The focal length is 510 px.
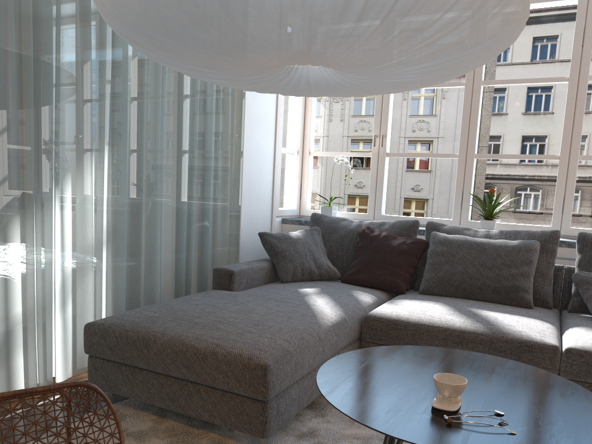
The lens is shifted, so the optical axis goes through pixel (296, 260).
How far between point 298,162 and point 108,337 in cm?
264

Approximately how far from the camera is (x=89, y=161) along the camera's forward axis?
246cm

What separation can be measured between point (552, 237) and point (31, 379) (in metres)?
2.97

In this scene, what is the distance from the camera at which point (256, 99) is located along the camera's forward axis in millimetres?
3730

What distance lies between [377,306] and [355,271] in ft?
1.37

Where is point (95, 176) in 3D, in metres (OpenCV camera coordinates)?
(-0.98, -0.41, 2.50)

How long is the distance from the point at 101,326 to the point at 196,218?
45.7 inches

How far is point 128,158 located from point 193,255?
801 millimetres

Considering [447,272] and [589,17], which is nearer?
[447,272]

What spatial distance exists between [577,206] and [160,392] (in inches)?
2244

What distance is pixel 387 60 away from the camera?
1589 millimetres

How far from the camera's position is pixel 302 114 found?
4.38 metres

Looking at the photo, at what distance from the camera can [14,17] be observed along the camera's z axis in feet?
6.77

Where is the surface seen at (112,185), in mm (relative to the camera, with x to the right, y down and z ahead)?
(-936, -383, 2608)

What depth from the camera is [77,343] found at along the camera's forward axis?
2515 mm

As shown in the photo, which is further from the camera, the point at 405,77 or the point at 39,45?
the point at 39,45

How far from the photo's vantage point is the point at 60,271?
2.39 metres

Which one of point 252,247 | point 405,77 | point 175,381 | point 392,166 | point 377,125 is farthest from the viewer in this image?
point 392,166

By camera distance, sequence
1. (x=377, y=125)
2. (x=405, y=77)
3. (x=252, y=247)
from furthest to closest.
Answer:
(x=377, y=125) → (x=252, y=247) → (x=405, y=77)

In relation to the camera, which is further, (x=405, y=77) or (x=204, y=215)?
(x=204, y=215)

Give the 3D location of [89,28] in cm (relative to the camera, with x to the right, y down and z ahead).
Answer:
(-96, -108, 239)

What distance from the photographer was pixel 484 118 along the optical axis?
181ft

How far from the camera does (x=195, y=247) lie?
3.27 m
